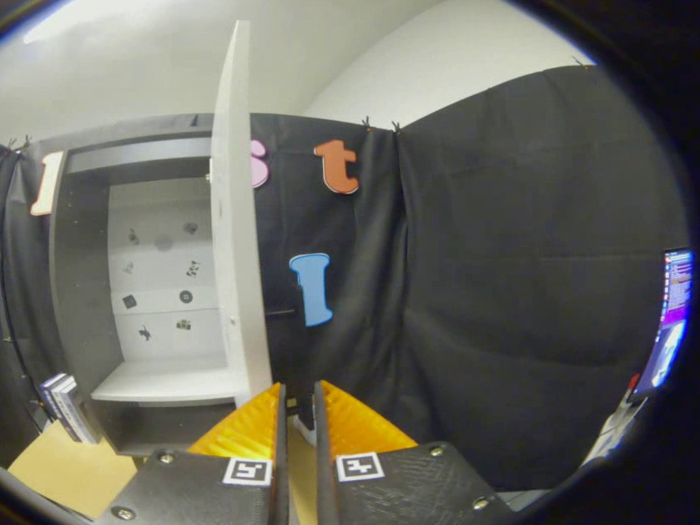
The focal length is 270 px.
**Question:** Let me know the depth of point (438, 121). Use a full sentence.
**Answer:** Looking through the camera, point (438, 121) is about 103.3 cm away.

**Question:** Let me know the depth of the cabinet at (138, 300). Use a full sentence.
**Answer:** Looking through the camera, the cabinet at (138, 300) is about 61.5 cm away.

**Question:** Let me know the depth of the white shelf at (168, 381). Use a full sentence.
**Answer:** Looking through the camera, the white shelf at (168, 381) is about 47.3 cm away.

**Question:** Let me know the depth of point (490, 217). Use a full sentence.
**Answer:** Looking through the camera, point (490, 217) is about 89.5 cm away.

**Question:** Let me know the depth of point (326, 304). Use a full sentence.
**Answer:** Looking through the camera, point (326, 304) is about 109.7 cm away.

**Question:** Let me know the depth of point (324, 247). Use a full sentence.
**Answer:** Looking through the camera, point (324, 247) is about 109.2 cm away.

